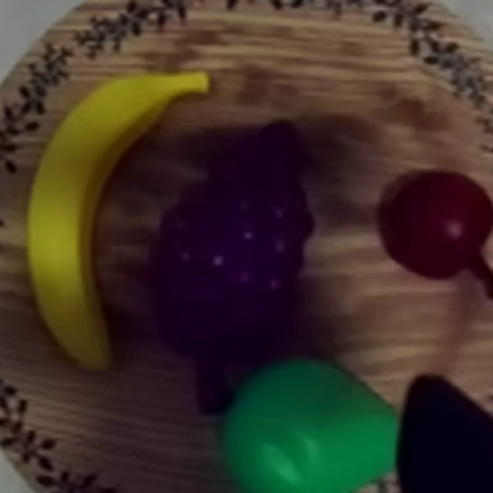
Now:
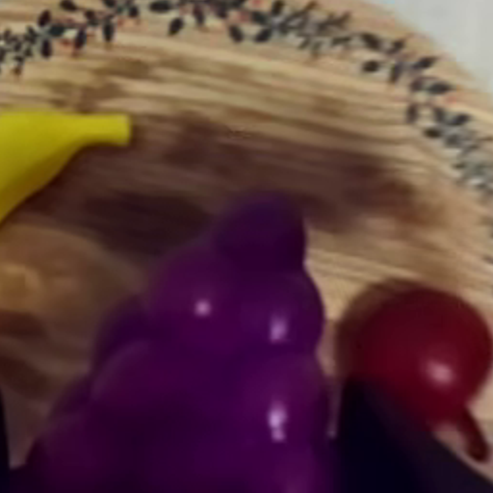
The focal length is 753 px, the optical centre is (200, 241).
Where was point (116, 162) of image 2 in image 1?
[200, 107]
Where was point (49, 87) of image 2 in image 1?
[142, 57]
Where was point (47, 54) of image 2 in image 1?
[137, 33]
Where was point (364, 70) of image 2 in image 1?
[375, 19]
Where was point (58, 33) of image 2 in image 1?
[144, 16]
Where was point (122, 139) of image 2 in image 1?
[203, 89]
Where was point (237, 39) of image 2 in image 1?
[278, 7]
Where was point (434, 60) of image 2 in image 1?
[425, 6]
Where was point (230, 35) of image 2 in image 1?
[272, 5]
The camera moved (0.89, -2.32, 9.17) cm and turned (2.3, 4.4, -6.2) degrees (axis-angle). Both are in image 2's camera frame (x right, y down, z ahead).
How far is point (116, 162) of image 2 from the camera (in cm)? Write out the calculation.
Same point in image 1: (200, 107)
Lens distortion: small
Corrected for the turn = (200, 107) rotated by (-2.3, -4.4, 6.2) degrees = (155, 135)
Shift in x = 155 - 116 = 39 px
Pixels from centre = 155 - 200 = -45 px
Depth = (focal length · move right - pixels from centre · move ahead) / shift = (753 · 0.89 - (-45) · 9.17) / 39 = (670.17 - (-412.65)) / 39 = 1082.82 / 39 = 27.8 cm
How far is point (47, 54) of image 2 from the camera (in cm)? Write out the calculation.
Same point in image 1: (137, 33)
Lens distortion: too large to triangulate
Depth ≈ 27.1 cm
